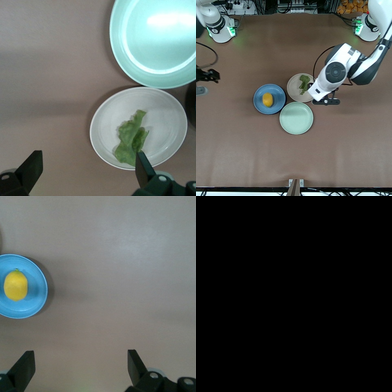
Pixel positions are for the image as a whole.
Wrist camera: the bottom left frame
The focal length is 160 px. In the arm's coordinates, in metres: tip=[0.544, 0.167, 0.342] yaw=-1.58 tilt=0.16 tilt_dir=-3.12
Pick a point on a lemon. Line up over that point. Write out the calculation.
Lemon: pixel (16, 284)
Where the gripper would land: (86, 284)
Error right in the picture ≈ -0.192 m
Error up in the picture ≈ 0.013 m
Picture right, in the arm's axes = (cos(yaw), sin(yaw)) = (cos(-1.58), sin(-1.58)) = (-0.009, -1.000)
Picture up, in the arm's axes = (-sin(yaw), cos(yaw)) = (1.000, -0.009)
Move = error right · picture right + error up · picture up = -0.192 · (-0.009, -1.000) + 0.013 · (1.000, -0.009) = (0.015, 0.192) m
New position = tip + move = (0.544, 0.167) + (0.015, 0.192) = (0.559, 0.359) m
Length of the move = √(0.015² + 0.192²) = 0.193 m
Lined up to begin with (within 0.02 m)? 0.193 ≥ 0.02, so no
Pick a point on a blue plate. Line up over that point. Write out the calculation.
Blue plate: pixel (36, 300)
Where the gripper would land: (86, 284)
Error right in the picture ≈ -0.159 m
Error up in the picture ≈ -0.047 m
Picture right, in the arm's axes = (cos(yaw), sin(yaw)) = (cos(-1.58), sin(-1.58)) = (-0.009, -1.000)
Picture up, in the arm's axes = (-sin(yaw), cos(yaw)) = (1.000, -0.009)
Move = error right · picture right + error up · picture up = -0.159 · (-0.009, -1.000) + (-0.047) · (1.000, -0.009) = (-0.046, 0.159) m
New position = tip + move = (0.544, 0.167) + (-0.046, 0.159) = (0.498, 0.326) m
Length of the move = √((-0.046)² + 0.159²) = 0.166 m
Lined up to begin with (within 0.02 m)? 0.166 ≥ 0.02, so no
